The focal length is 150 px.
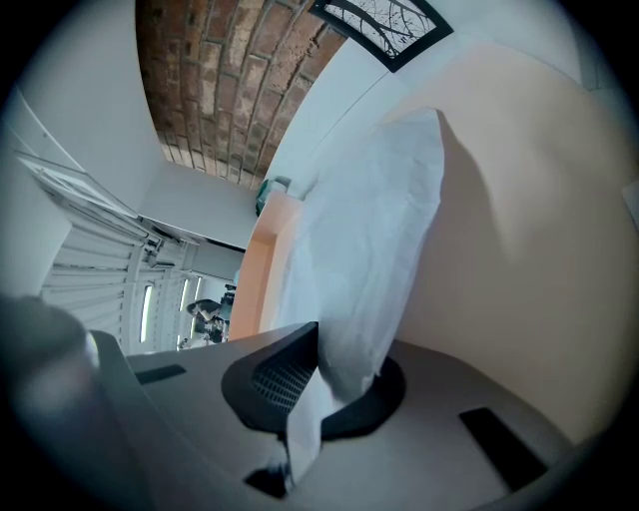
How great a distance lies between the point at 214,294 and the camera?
136.43 inches

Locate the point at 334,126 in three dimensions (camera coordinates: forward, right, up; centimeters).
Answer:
(25.6, 3.0, 25.6)

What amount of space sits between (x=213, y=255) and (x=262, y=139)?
2402 mm

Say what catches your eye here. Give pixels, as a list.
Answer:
- mat (523, 209)

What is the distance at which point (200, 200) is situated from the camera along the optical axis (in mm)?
460

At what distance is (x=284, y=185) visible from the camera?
465mm

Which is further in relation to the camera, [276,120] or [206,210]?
[206,210]

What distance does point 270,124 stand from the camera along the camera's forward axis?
1.127ft

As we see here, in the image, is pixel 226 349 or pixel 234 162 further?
pixel 234 162

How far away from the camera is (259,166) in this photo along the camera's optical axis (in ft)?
1.71

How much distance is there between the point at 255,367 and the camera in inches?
2.01

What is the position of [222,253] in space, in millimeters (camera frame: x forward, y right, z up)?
(2258, -1616, -17)

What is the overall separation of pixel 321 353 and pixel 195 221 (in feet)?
1.96

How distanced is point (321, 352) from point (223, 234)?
55.1cm

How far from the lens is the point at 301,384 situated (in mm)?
82

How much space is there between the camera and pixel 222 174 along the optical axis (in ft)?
1.92

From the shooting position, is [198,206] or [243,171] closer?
[198,206]

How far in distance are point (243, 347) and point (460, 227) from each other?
130 millimetres
